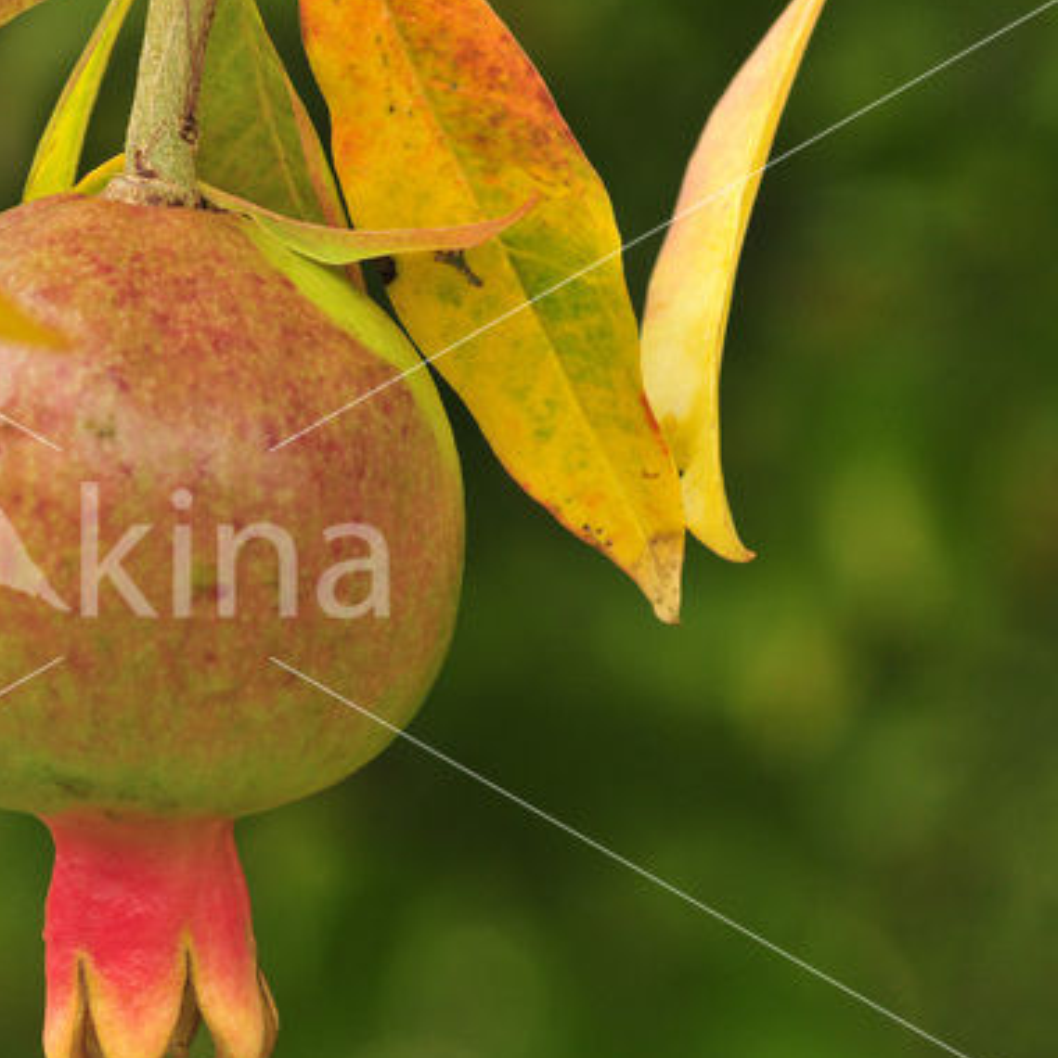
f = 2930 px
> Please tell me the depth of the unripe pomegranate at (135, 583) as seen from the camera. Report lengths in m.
0.25 metres
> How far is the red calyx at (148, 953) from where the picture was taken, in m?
0.27 metres
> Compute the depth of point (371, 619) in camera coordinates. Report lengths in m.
0.26 metres
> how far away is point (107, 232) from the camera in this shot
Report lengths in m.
0.26 metres
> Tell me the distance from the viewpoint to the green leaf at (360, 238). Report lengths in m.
0.26 metres
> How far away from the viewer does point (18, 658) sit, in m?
0.25 metres
